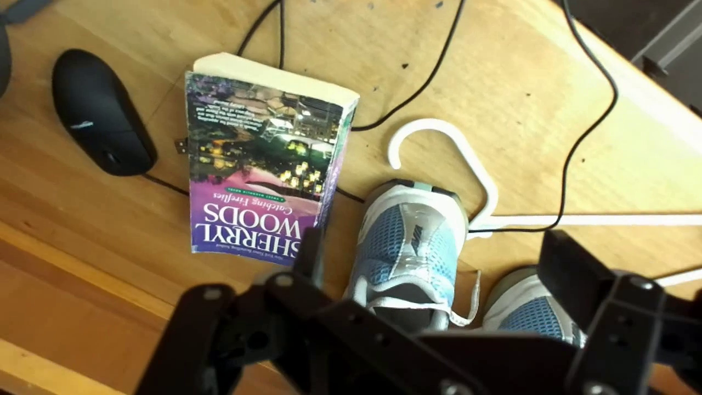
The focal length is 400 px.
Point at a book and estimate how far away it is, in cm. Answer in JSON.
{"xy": [258, 165], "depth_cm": 28.7}
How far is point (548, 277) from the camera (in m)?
0.15
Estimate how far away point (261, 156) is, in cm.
28.3
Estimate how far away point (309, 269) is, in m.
0.13
